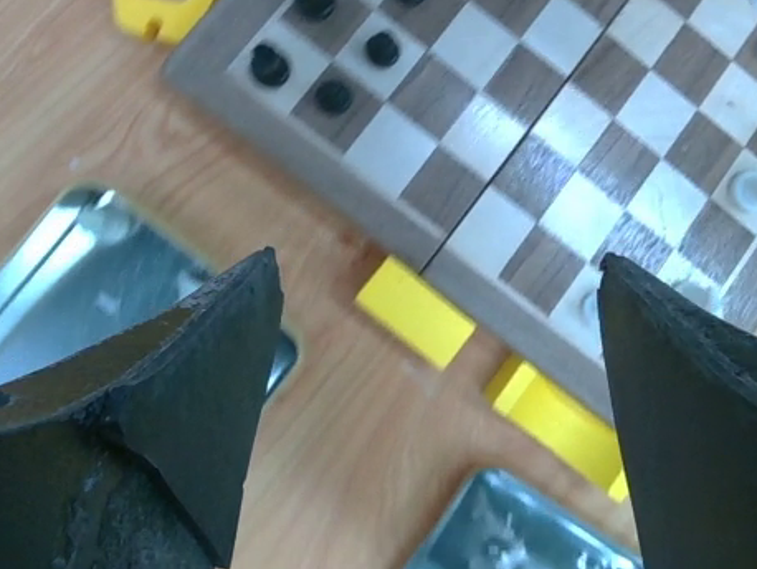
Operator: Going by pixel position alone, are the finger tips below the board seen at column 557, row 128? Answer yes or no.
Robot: Yes
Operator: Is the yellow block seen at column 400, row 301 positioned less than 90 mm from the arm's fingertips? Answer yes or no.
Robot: No
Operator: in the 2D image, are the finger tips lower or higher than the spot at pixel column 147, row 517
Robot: Higher
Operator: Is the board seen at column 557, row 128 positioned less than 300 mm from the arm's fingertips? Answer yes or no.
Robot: Yes
